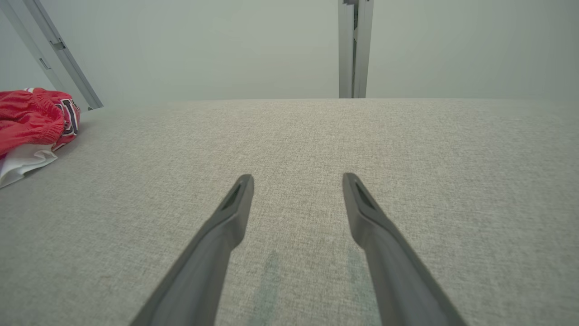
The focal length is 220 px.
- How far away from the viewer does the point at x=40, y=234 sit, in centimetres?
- It's about 18.0 cm away.
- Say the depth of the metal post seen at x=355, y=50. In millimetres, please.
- Close to 564 mm.
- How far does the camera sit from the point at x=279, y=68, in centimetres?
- Approximately 63.4 cm.
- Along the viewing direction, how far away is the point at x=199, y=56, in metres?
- It's about 0.676 m away.
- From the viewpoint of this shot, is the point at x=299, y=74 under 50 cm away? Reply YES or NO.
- NO.
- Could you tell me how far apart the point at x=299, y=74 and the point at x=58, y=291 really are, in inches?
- It comes to 24.5 in.
